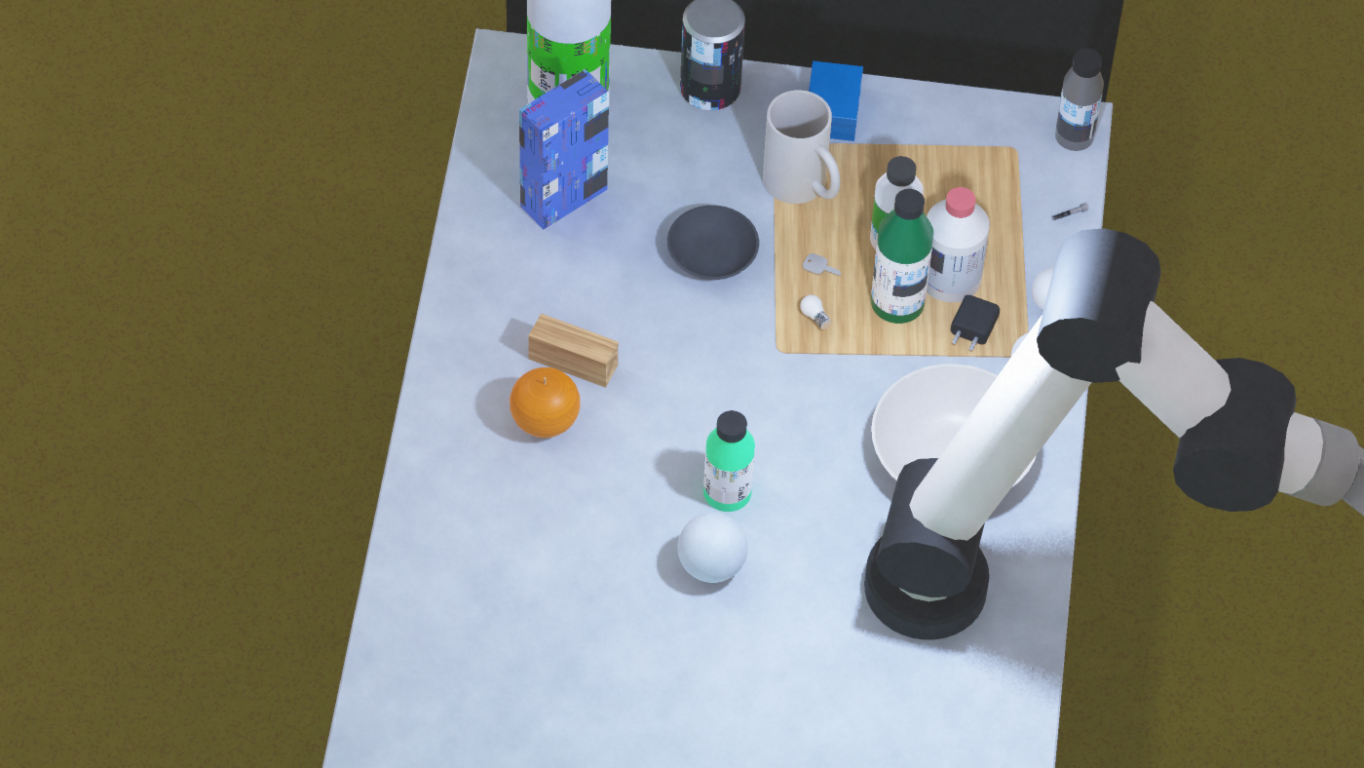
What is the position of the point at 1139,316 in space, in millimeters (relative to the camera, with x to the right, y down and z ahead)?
(400, -59, 3481)

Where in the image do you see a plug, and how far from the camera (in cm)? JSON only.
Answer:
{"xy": [974, 320], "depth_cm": 412.2}

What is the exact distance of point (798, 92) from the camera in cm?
417.9

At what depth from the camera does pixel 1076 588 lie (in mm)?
4735

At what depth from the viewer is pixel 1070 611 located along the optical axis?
4716mm

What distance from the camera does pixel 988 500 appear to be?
3752 mm

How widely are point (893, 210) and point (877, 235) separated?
0.139 meters

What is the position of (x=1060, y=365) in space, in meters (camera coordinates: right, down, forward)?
(0.334, -0.016, 3.520)

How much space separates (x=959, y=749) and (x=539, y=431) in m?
0.538

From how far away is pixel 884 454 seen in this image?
4.012 meters

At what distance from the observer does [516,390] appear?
402.0 centimetres

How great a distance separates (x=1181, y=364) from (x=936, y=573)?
450mm

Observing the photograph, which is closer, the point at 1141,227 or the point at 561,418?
the point at 561,418

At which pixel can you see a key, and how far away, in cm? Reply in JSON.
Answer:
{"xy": [818, 265], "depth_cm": 418.1}

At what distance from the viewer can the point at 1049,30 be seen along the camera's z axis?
4.640 metres

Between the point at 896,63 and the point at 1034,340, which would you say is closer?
the point at 1034,340

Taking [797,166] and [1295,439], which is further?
[797,166]

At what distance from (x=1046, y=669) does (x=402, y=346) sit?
4.144ft

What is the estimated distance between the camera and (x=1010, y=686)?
390.0 centimetres
